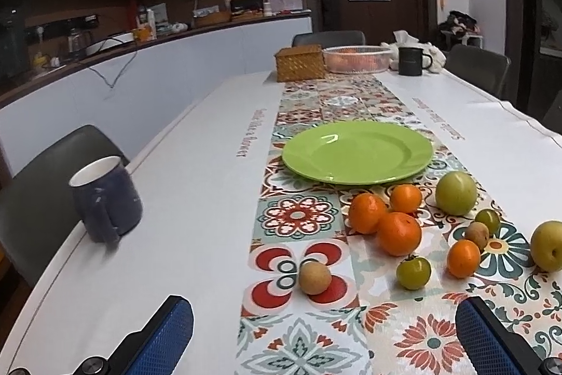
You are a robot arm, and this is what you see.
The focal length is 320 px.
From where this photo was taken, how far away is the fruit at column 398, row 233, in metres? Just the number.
0.274

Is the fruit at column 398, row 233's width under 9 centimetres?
Yep.

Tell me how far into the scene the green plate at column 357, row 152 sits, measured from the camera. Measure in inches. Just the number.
18.7

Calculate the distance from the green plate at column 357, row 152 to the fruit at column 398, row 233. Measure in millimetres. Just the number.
226

